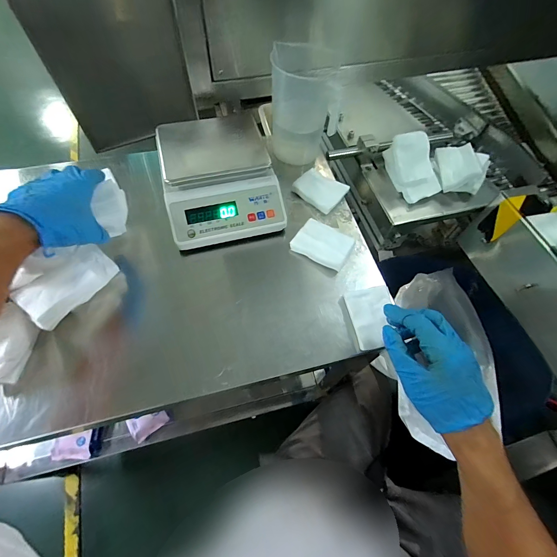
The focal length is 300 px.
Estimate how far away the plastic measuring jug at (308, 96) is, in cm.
57.8
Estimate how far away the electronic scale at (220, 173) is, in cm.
53.6
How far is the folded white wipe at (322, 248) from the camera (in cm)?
52.4
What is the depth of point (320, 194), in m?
0.561
